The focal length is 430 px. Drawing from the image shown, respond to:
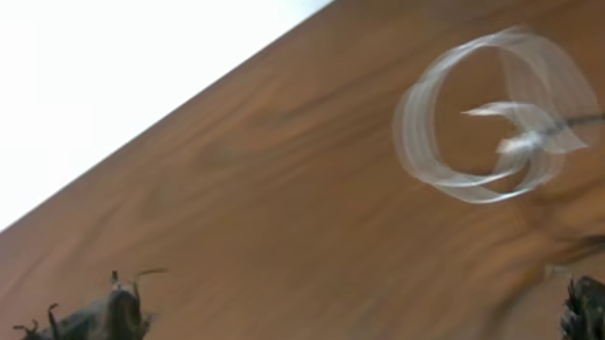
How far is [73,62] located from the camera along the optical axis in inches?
16.28

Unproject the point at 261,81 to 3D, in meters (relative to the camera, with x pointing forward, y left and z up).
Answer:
(0.491, 0.045, 0.101)

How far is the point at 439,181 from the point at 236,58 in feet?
0.878

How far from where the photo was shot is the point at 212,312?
0.453m

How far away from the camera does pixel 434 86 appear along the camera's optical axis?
41.1 cm

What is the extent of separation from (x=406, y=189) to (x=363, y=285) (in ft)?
0.326

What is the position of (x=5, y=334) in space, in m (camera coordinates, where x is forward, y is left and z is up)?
(0.557, 0.364, -0.203)

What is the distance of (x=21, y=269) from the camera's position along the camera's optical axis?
569 millimetres

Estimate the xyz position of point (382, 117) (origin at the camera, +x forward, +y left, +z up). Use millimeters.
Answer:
(425, -81, 52)

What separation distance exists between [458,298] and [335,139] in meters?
0.193

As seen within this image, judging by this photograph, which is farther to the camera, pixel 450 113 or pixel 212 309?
pixel 212 309

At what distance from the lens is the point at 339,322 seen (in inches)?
15.75

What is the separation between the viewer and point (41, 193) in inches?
22.28

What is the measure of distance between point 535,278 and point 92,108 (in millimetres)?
467

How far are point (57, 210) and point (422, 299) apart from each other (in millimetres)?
464

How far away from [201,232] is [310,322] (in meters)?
0.157

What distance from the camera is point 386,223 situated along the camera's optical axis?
402mm

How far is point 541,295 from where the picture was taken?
0.338 metres

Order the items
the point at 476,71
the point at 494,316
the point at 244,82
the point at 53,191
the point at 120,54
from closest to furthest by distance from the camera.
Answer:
the point at 494,316, the point at 476,71, the point at 120,54, the point at 244,82, the point at 53,191

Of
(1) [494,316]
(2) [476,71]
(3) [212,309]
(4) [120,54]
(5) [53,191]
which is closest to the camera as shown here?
(1) [494,316]

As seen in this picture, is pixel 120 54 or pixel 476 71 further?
pixel 120 54

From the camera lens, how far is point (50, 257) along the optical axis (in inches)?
21.85

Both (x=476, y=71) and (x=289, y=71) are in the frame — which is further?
(x=289, y=71)
